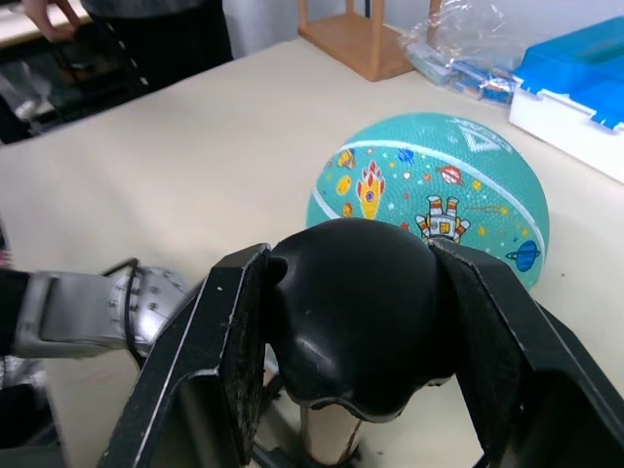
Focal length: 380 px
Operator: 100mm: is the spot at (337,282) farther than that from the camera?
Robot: no
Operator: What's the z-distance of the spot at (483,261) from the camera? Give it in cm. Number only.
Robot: 7.6
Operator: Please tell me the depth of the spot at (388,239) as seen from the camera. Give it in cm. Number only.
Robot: 8.9
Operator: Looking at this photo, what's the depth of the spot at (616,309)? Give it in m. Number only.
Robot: 0.325
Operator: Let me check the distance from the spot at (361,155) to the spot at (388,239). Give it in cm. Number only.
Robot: 18.8
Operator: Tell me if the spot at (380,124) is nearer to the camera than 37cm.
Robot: yes
